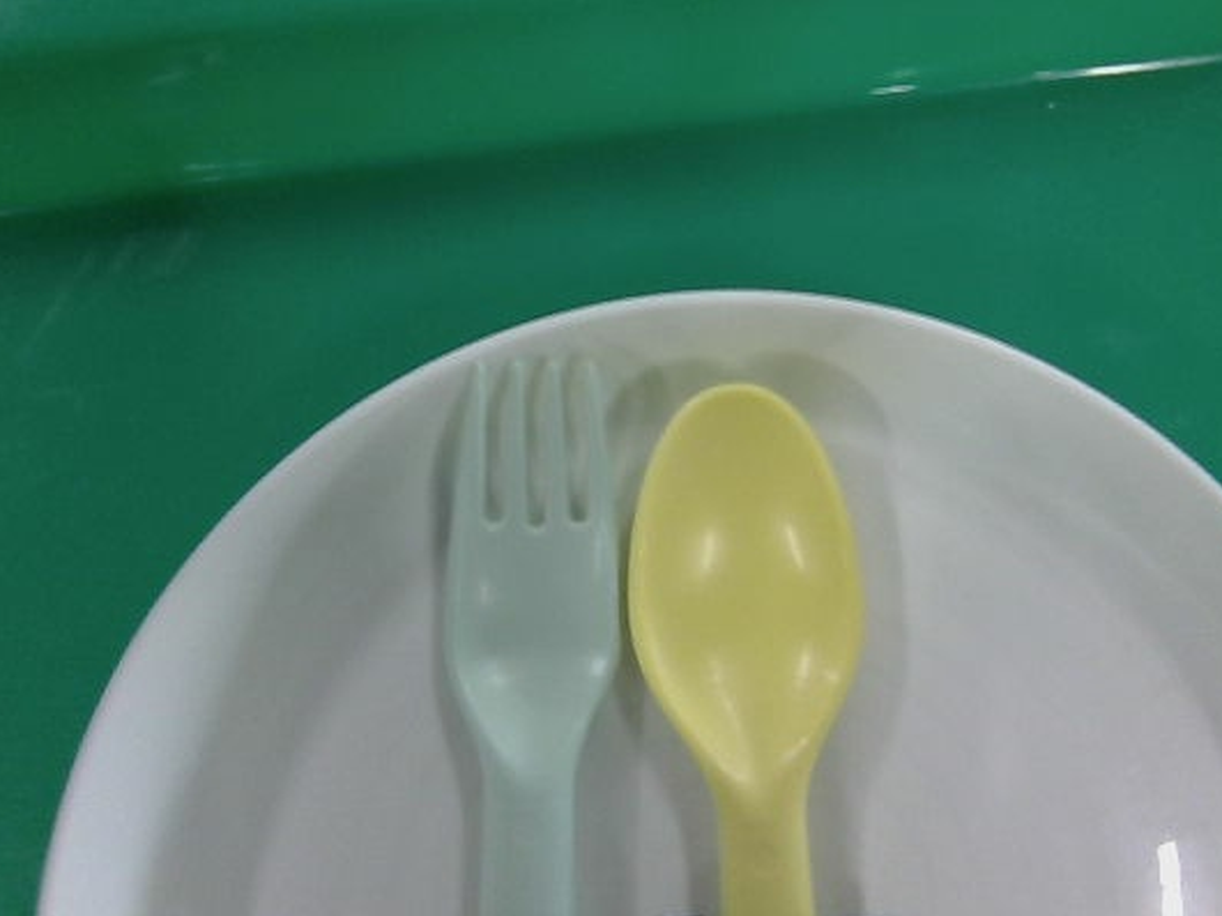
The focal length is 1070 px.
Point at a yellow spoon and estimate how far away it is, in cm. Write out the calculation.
Pixel: (744, 567)
Edges: (640, 668), (854, 668)
Span in the image = 854 - 640 = 214 px
Actual span ≈ 3.0 cm
Depth = focal length * actual span / span in the image = 1070 * 3.0 / 214 = 15.0 cm
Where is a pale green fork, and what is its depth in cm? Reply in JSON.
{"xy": [528, 588], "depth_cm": 15.2}
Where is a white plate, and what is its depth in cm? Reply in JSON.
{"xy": [1068, 726], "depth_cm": 15.5}
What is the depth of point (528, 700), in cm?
15.1
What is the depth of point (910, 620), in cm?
15.7
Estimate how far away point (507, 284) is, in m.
0.167
